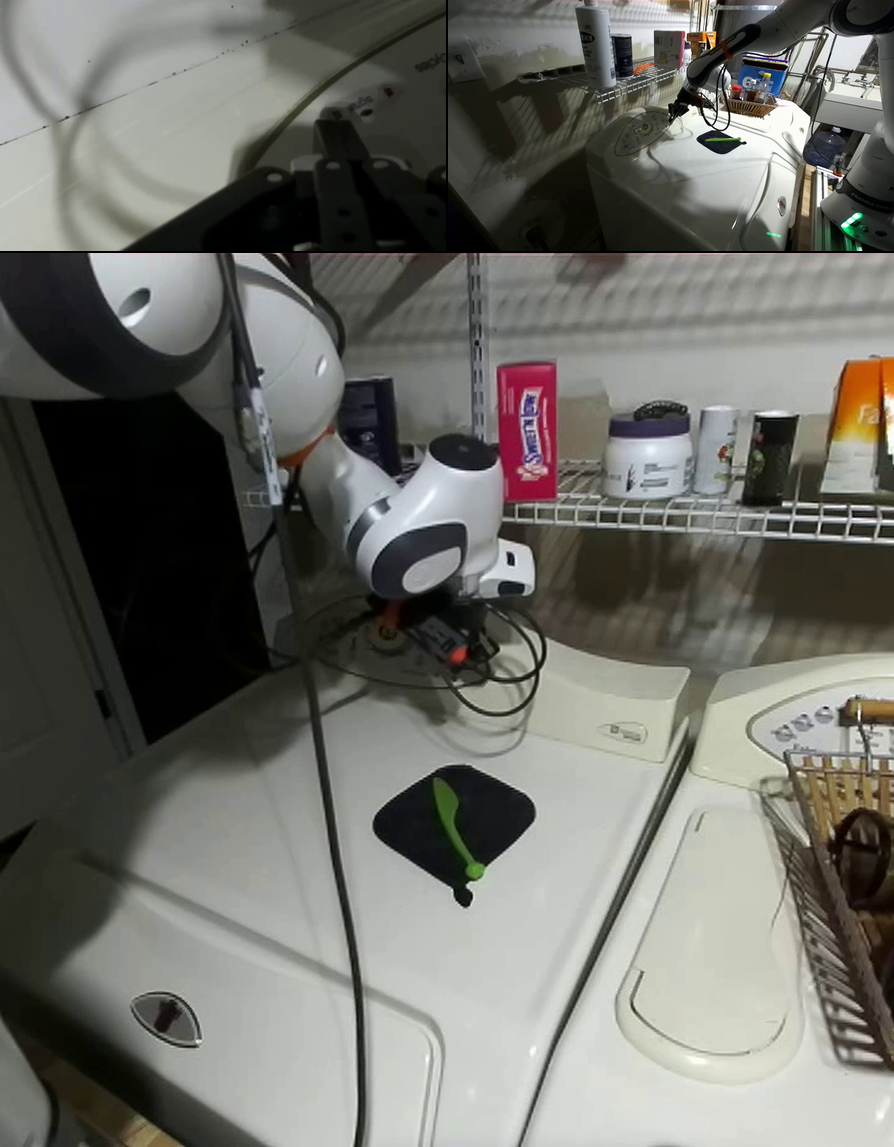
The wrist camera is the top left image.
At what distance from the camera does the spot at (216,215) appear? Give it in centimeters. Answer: 10.5
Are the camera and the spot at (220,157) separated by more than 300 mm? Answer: No
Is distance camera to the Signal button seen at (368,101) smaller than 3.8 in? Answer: No
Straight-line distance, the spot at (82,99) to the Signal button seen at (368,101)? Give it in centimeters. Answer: 13.7
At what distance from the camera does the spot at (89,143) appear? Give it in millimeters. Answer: 206
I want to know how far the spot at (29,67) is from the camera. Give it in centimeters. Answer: 19.2
